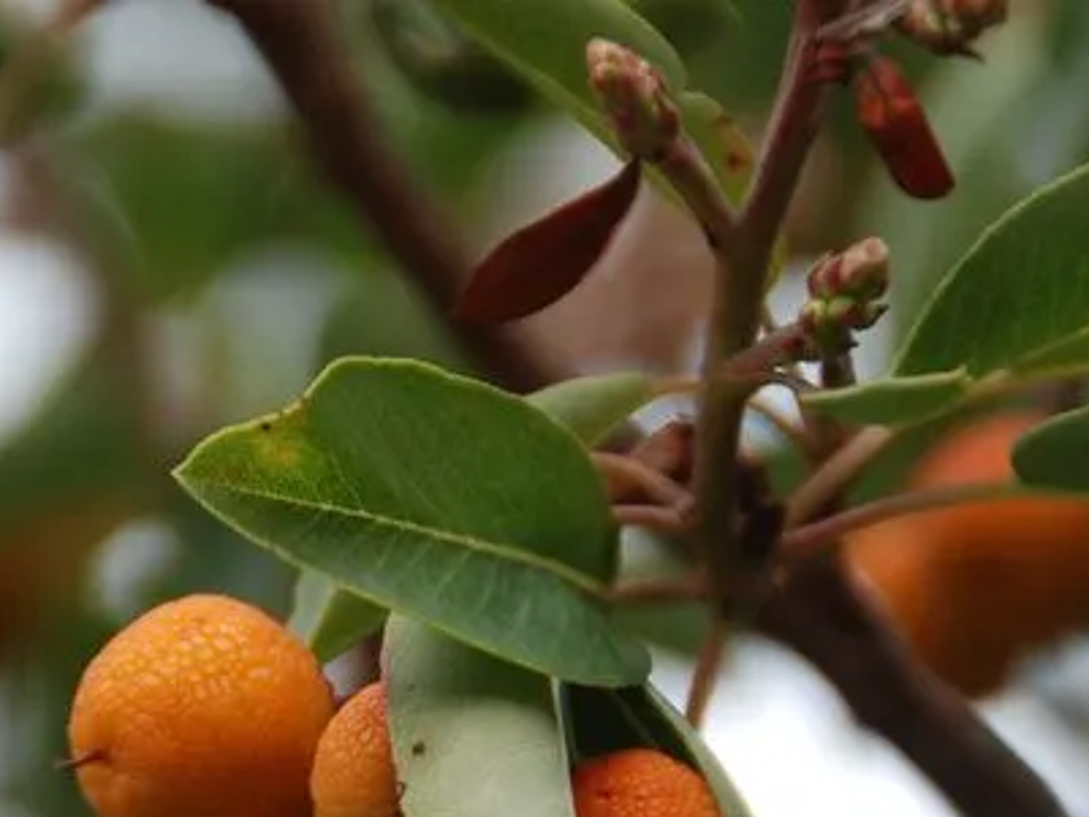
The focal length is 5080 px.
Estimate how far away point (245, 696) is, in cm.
21.4
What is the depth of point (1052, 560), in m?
0.286
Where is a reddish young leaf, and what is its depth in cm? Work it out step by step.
Location: (547, 253)
Edges: (460, 321), (639, 180)
Size in the image = √((639 − 460)² + (321 − 180)²) = 228 px
Real size ≈ 1.0 cm
Distance = focal length × real size / size in the image = 5080 × 1.0 / 228 = 22.3 cm
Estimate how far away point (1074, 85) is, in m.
0.282
